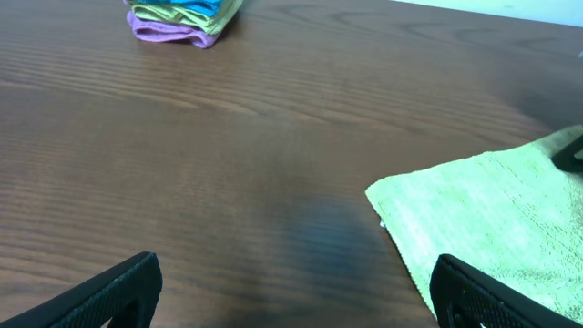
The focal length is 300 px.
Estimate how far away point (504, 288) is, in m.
0.07
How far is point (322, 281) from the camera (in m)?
0.21
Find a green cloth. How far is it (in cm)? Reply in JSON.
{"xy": [158, 13], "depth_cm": 34.1}
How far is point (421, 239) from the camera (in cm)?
23.5
